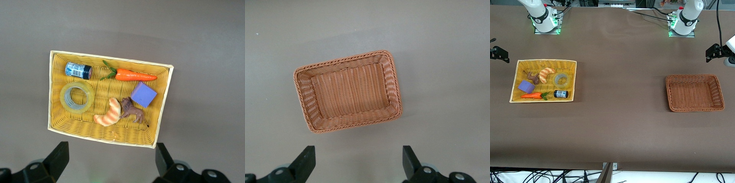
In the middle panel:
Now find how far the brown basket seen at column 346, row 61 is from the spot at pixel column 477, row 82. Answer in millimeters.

Around 488 mm, point to point.

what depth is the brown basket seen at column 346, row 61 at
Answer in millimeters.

I'd say 481 mm.

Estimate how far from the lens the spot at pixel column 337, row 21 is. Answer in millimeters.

I'd estimate 524 mm.

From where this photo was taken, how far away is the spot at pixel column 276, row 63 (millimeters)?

550 mm, roughly.

